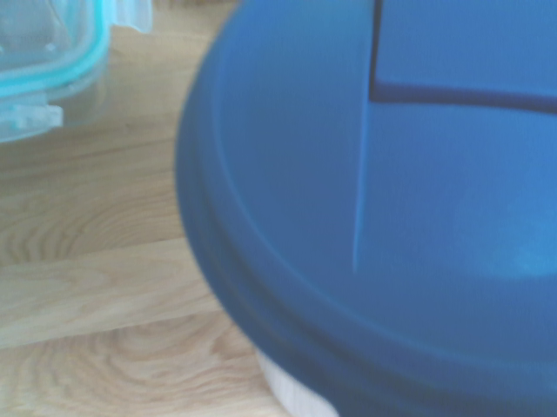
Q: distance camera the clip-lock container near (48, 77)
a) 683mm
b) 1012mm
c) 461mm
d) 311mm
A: d)
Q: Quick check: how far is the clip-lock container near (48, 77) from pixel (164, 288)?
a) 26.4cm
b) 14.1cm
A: b)
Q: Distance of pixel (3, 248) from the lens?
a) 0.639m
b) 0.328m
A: b)
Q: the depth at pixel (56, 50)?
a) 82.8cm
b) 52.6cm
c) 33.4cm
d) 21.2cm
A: c)
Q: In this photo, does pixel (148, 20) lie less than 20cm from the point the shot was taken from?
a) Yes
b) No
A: b)
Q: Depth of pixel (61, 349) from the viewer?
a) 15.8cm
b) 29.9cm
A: b)
